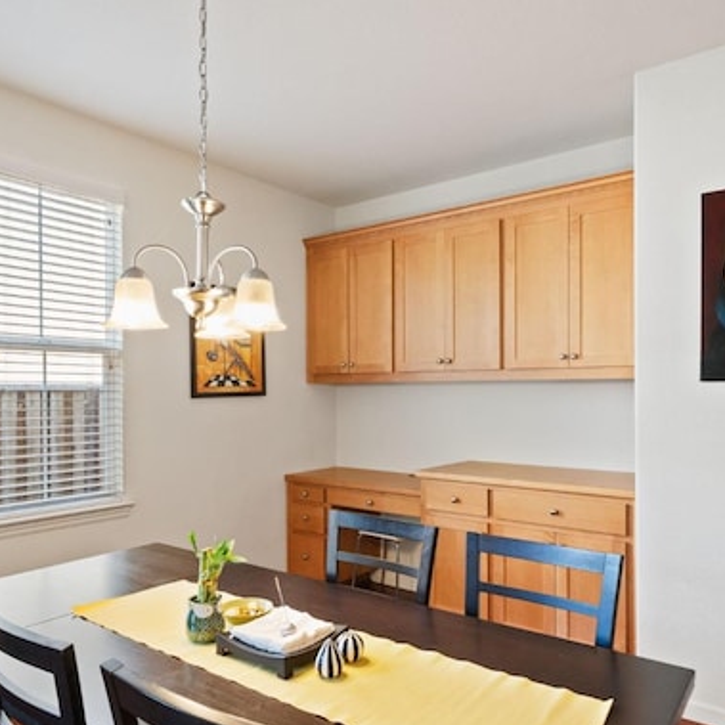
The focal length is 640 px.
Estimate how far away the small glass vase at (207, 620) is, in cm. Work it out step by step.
Edge pixels: (197, 596), (197, 644)
Real span ≈ 12.3 cm
Span in pixels = 644 - 596 = 48 px
Distance from the camera = focal length × real span / span in pixels = 640 × 12.3 / 48 = 164.0 cm
